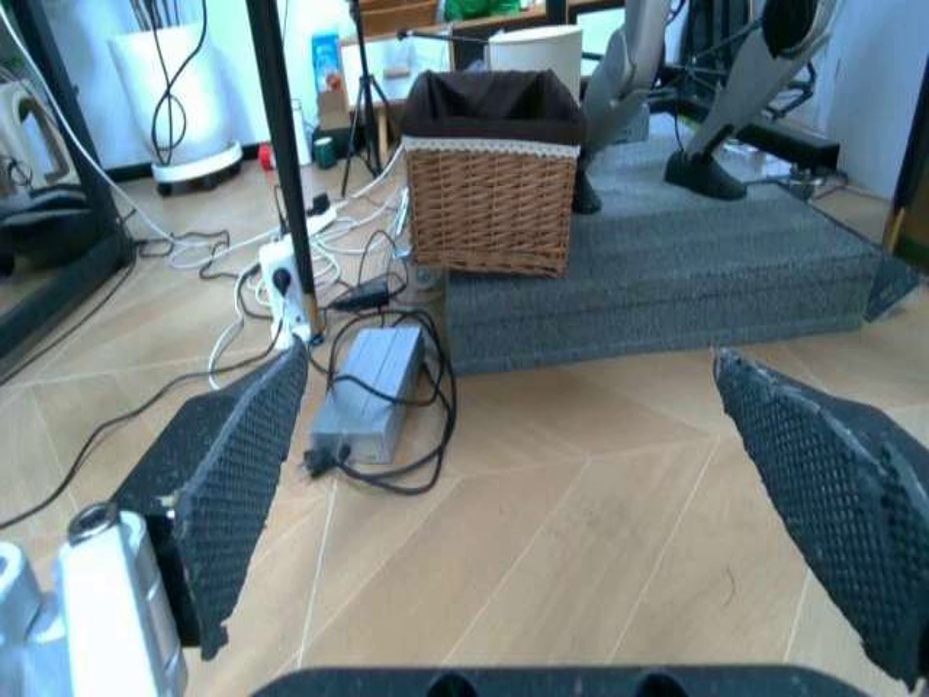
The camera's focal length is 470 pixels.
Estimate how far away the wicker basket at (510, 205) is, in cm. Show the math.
Real span ≈ 28.3 cm
Endpoints: (411, 199), (569, 210)
Span in pixels = √((569 − 411)² + (210 − 199)²) = 158 px
Depth = focal length × real span / span in pixels = 470 × 28.3 / 158 = 84.2 cm
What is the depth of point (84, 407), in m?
0.987
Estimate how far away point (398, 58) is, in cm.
205.5
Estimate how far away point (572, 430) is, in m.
0.768
